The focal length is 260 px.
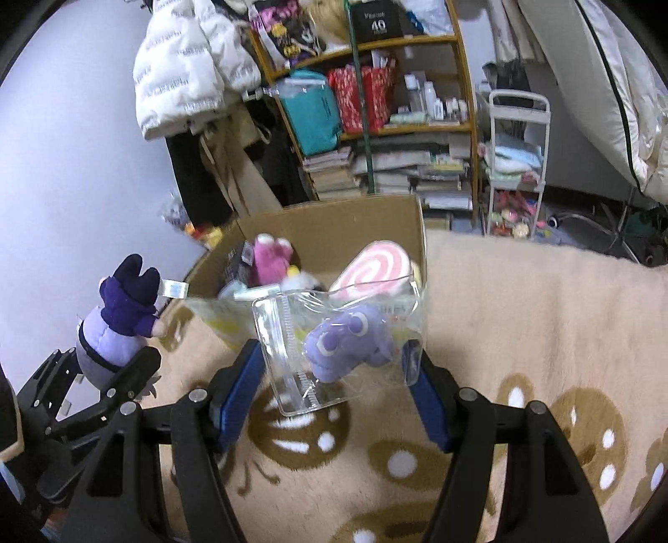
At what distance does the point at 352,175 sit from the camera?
0.961m

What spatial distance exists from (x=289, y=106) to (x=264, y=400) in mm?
885

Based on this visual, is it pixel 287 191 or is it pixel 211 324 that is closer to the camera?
pixel 211 324

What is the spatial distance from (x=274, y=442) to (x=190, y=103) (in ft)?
2.709

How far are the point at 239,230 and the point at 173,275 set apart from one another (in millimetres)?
1036

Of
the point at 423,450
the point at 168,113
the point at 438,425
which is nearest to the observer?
the point at 438,425

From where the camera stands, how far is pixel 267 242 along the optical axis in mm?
292

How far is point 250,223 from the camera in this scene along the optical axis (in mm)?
333

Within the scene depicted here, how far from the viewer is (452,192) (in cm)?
90.1

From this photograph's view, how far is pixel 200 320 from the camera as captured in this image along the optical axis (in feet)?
1.259

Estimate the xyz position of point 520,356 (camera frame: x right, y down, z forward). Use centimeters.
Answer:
(19.8, 8.3, 20.9)

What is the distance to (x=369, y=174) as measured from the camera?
83.0cm

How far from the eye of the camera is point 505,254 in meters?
0.307

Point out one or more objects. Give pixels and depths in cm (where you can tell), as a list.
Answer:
- open cardboard box (334, 217): 30.3 cm
- wooden shelf (417, 129): 74.0 cm
- beige rug (522, 312): 24.0 cm
- small purple plush (345, 343)
- pink swirl cushion (371, 266): 21.4 cm
- white cart (517, 158): 57.9 cm

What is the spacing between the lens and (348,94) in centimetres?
71.7

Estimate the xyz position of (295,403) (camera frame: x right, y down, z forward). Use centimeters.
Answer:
(-1.5, 5.2, 9.7)

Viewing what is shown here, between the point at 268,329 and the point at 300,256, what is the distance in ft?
0.870

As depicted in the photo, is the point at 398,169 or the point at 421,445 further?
the point at 398,169
